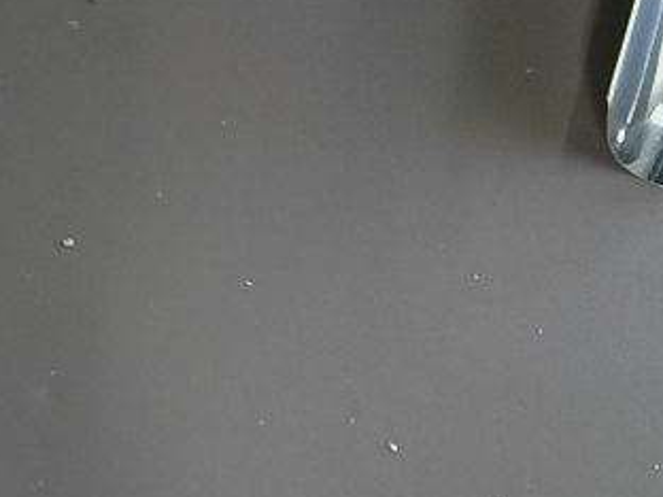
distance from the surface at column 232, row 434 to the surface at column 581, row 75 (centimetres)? About 15.5 cm.
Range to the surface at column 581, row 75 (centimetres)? Looks like 30.7 cm.
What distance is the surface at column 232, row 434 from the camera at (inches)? Approximately 12.0 in.
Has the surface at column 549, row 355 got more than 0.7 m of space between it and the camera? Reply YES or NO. NO
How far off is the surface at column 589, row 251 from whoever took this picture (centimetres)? 31.5 cm or so.
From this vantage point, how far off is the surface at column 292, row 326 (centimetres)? Roughly 30.4 cm.
